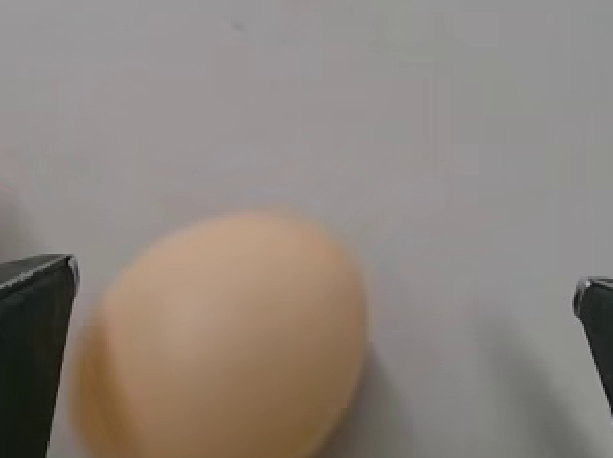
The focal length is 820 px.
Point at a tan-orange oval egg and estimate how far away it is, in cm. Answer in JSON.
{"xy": [219, 366], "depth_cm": 10.2}
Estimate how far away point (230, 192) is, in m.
0.15
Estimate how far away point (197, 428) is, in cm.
10.2
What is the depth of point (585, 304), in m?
0.10
